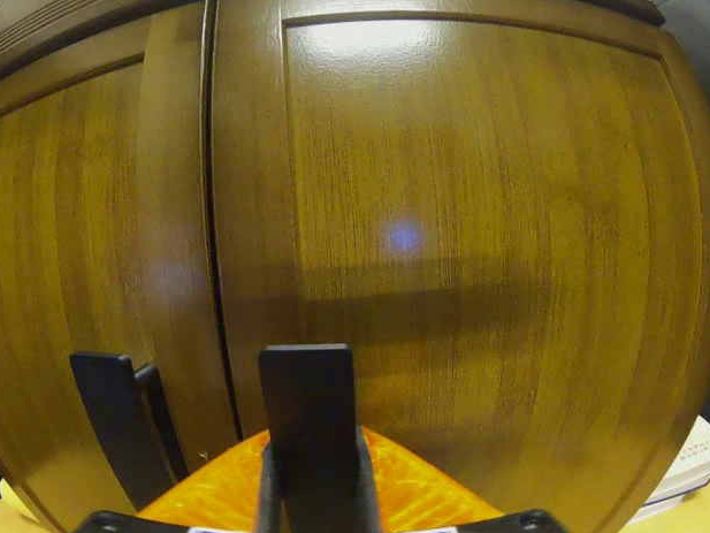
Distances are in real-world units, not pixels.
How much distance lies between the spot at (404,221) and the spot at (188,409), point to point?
Close to 13.3 centimetres.
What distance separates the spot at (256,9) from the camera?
Maybe 12.9 centimetres.
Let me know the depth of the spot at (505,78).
Around 13.3 centimetres.
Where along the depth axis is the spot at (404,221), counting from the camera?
The camera is 14.0 centimetres from the spot at (404,221).
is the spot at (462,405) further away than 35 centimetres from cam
no
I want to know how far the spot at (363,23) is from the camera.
About 13.1 centimetres.
